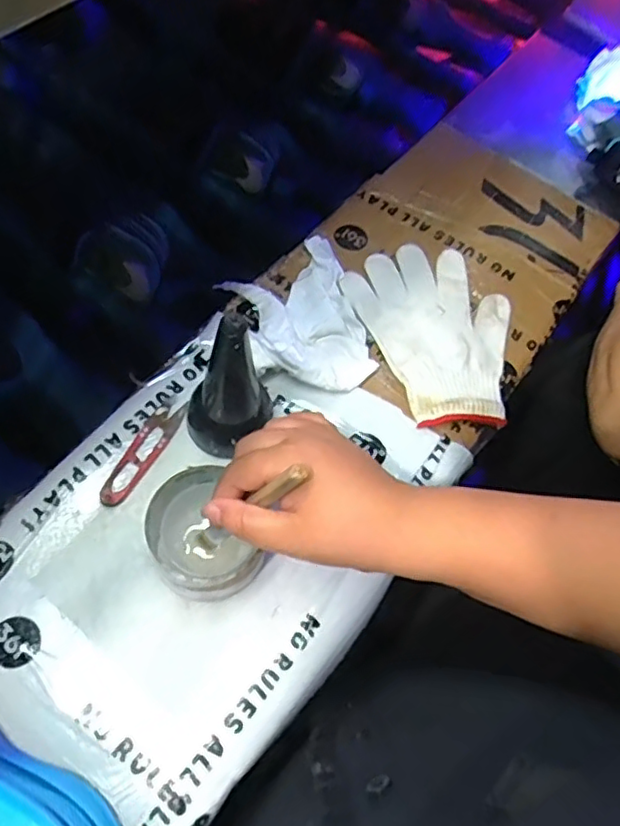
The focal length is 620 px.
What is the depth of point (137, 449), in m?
0.48
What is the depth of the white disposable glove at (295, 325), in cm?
55.9
